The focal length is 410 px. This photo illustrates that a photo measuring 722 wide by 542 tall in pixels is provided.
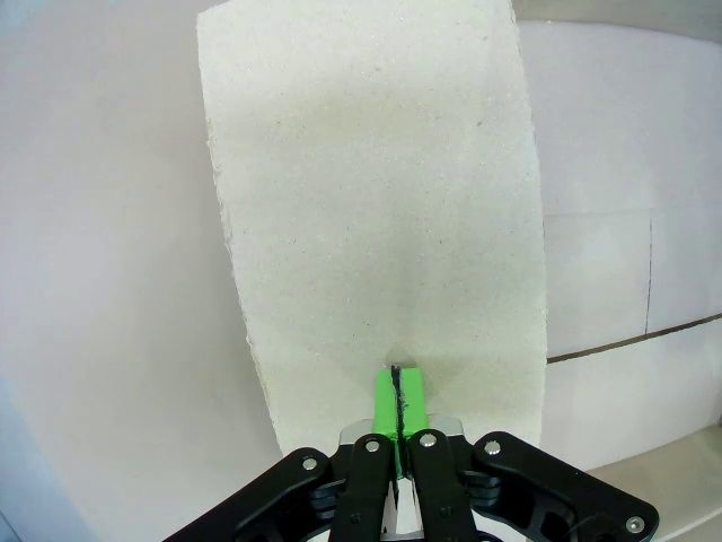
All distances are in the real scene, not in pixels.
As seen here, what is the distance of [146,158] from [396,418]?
230 mm

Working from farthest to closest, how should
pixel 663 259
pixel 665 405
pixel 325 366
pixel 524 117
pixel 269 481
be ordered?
pixel 665 405 → pixel 663 259 → pixel 325 366 → pixel 524 117 → pixel 269 481

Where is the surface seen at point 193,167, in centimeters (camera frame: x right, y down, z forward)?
(-10.5, -6.8, 24.0)

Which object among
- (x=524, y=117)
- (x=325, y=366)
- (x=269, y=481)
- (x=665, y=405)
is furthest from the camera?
(x=665, y=405)

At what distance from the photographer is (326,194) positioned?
0.441 ft

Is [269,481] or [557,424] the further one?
[557,424]

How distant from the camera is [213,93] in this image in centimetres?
12.6

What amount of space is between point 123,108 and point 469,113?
233 mm

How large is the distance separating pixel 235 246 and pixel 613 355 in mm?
264

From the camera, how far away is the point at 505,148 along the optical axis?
0.414 ft

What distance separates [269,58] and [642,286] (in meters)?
0.272

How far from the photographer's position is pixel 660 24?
18.9 centimetres

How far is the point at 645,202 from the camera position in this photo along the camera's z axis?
0.738 ft

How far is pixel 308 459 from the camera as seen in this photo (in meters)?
0.098

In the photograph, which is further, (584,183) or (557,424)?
(557,424)

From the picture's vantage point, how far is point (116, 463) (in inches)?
12.48

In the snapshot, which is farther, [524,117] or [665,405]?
[665,405]

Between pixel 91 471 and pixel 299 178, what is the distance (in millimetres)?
400

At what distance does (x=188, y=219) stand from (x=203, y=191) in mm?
22

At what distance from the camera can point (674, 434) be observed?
270 millimetres

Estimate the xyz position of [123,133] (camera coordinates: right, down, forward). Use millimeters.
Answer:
(-161, -97, 236)

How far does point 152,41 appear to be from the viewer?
0.715ft

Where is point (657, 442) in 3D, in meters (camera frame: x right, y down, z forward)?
(0.267, 0.149, 0.273)
